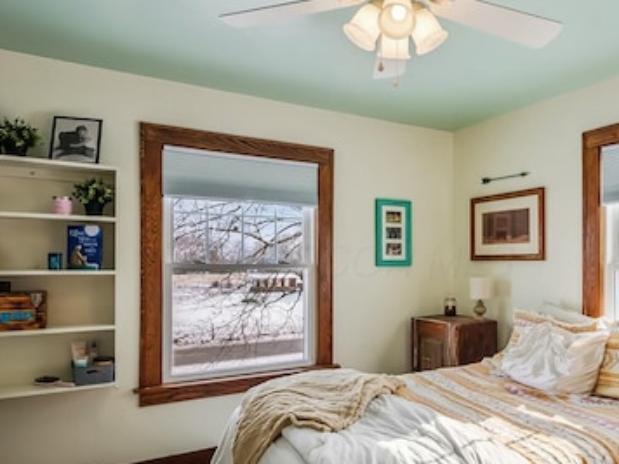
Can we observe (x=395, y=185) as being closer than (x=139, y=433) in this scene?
No

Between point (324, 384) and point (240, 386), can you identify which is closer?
point (324, 384)

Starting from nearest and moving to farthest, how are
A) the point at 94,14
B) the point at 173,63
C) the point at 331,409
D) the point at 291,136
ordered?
the point at 331,409 → the point at 94,14 → the point at 173,63 → the point at 291,136

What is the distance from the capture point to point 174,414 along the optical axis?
11.0ft

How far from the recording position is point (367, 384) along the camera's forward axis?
225cm

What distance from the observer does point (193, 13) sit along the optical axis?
2482 millimetres

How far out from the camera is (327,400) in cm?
213

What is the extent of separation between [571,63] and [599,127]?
531 millimetres

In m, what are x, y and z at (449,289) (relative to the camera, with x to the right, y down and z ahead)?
(1.30, 0.53, 4.23)

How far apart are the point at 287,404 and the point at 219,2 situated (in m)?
1.82

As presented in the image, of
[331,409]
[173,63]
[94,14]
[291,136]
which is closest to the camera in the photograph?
[331,409]

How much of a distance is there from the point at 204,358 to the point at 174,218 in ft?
3.28

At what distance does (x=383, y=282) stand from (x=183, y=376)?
1.65 meters

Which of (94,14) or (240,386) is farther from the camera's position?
(240,386)

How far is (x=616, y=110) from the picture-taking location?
2820 millimetres

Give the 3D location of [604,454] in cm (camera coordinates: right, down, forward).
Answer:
(107, 81, 154)

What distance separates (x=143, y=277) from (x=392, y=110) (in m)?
2.14

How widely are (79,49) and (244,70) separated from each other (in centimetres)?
88

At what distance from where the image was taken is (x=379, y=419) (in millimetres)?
1912

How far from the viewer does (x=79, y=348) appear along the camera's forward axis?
3125 mm

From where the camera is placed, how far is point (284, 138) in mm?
3753

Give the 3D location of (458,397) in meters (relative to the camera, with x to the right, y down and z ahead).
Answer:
(0.77, 0.85, 2.32)

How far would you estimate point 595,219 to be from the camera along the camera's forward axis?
2899mm
